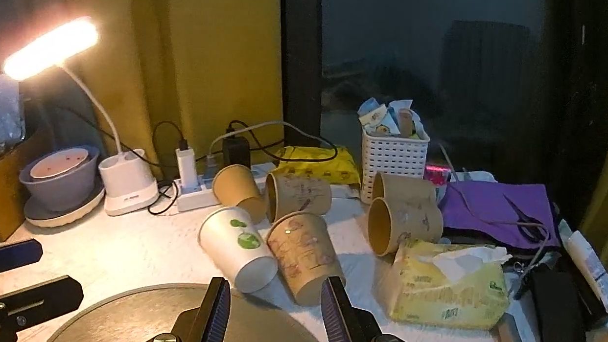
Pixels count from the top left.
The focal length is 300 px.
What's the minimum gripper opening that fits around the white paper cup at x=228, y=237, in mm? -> Best guess: 57 mm.
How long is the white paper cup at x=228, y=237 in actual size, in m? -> Estimated 0.100 m.
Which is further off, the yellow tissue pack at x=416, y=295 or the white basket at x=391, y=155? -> Looks like the white basket.
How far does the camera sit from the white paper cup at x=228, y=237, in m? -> Maybe 0.317 m.
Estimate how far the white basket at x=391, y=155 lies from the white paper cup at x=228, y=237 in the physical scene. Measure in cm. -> It comes to 26.3 cm.
